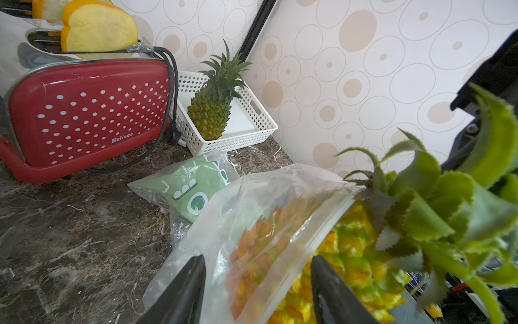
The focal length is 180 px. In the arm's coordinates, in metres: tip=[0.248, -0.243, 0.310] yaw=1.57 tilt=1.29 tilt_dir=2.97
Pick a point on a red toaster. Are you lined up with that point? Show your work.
Red toaster: at (83, 106)
Where the gripper would land if it went straight down: (155, 321)
Error right in the picture: about -0.196 m
Error up in the picture: about 0.202 m
Picture right, in the arm's axes = (cos(yaw), sin(yaw)) = (cos(1.57), sin(1.57)) = (0.001, 1.000)
Picture up, in the arm's axes = (-sin(yaw), cos(yaw)) = (-1.000, 0.001)
Move = error right * picture right + error up * picture up = -0.196 * (0.001, 1.000) + 0.202 * (-1.000, 0.001) = (-0.202, -0.196) m
New position = tip + move = (0.248, -0.243) + (-0.202, -0.196) = (0.046, -0.439) m
Distance to move = sqrt((-0.202)^2 + (-0.196)^2) = 0.281 m
Lined up (within 0.02 m)? 0.281 >= 0.02, so no
